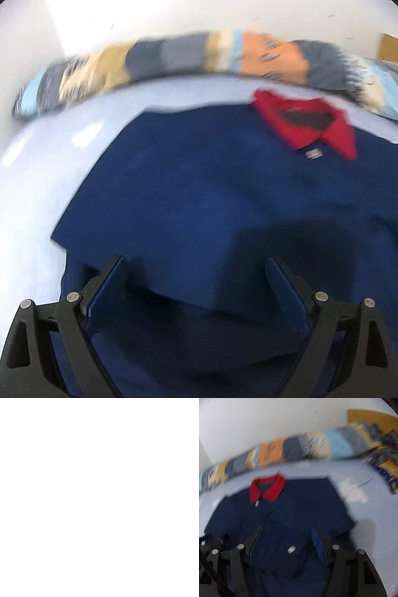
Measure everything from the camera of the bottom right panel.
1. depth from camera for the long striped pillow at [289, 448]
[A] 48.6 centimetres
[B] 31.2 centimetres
A
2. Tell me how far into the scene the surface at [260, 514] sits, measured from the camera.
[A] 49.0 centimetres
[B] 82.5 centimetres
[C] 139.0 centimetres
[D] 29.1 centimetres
D
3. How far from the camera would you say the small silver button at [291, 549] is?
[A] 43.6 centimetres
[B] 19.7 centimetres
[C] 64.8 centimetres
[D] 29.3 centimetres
B
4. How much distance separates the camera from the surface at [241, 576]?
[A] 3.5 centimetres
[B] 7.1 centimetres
A
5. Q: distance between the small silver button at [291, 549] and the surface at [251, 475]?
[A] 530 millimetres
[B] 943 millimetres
A
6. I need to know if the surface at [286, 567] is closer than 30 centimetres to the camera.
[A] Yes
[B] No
A
